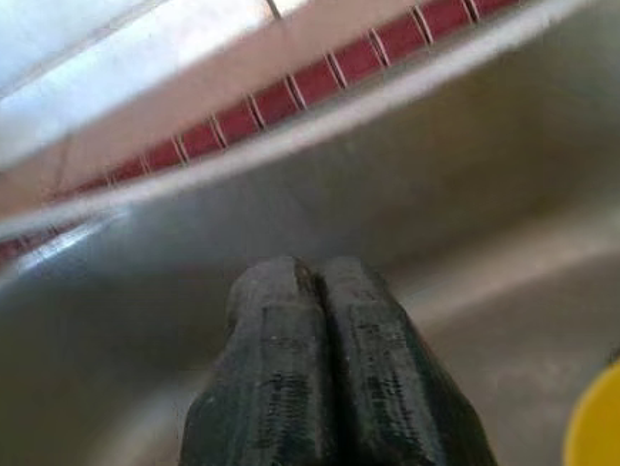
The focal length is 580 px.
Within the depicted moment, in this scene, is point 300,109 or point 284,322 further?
point 300,109

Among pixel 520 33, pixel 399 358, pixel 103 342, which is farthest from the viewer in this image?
pixel 103 342

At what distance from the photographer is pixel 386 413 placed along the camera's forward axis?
0.060m

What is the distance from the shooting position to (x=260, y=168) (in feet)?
0.801

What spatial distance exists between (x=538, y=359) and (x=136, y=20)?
26.7cm

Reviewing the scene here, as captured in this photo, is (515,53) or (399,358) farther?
(515,53)

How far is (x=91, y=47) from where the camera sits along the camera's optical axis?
0.296 metres

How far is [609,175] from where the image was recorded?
271mm

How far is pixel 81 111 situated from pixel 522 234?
249mm

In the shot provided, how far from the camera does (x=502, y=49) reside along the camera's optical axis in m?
0.225

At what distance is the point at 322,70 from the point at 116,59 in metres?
0.124

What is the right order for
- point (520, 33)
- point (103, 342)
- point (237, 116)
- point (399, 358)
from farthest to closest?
point (103, 342) > point (237, 116) > point (520, 33) > point (399, 358)

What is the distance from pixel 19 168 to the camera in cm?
31.4

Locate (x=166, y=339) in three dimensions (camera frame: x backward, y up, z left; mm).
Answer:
(-305, -59, 80)

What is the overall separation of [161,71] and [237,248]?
114mm

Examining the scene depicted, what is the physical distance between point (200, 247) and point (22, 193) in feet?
0.355

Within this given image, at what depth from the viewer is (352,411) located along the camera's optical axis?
62 mm

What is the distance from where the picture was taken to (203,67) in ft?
0.985

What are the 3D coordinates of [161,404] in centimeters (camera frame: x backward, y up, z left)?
(-32.6, -10.1, 8.8)

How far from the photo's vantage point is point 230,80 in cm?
27.9

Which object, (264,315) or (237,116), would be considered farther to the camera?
(237,116)

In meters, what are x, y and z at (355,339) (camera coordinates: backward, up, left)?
(-0.069, -0.013, -0.005)

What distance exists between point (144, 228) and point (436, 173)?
0.136 m
